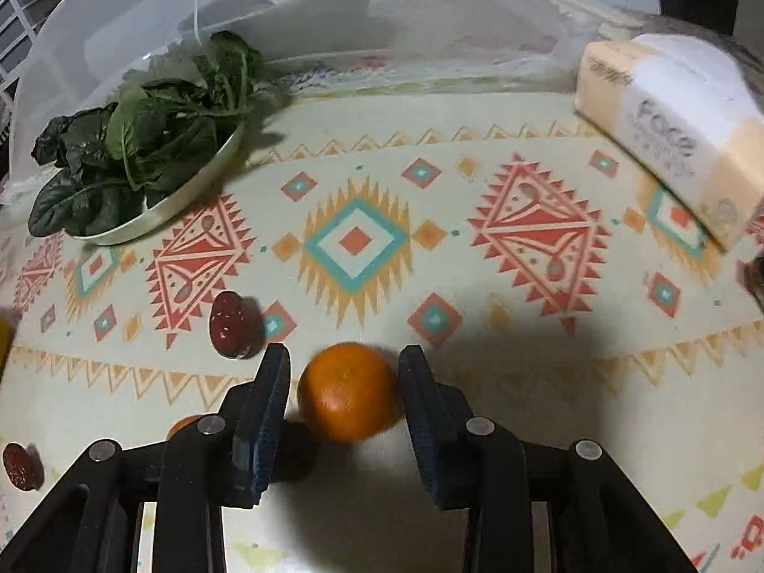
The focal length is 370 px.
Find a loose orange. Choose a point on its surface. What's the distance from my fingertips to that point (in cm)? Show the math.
Where the fingertips would meet: pixel (343, 360), depth ≈ 12.9 cm
Loose orange: pixel (349, 397), depth ≈ 10.9 cm
Forward = object depth − fingertip depth = 10.9 − 12.9 = -2.0 cm
Right of the fingertips ≈ 0.2 cm
Down from the fingertips ≈ 0.6 cm
Distance = √(forward² + right² + down²) = √((-2.0)² + 0.2² + 0.6²) = 2.1 cm
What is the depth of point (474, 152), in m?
0.199
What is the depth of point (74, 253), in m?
0.237
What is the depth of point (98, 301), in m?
0.199
